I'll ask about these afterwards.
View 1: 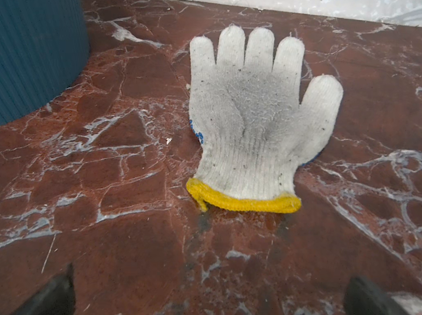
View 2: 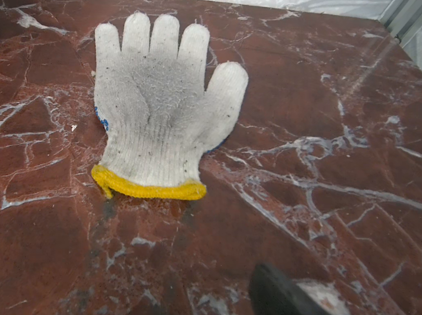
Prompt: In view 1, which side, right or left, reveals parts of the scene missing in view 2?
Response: Left

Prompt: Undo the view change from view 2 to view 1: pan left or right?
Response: Right

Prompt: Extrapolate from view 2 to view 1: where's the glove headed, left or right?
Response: Right

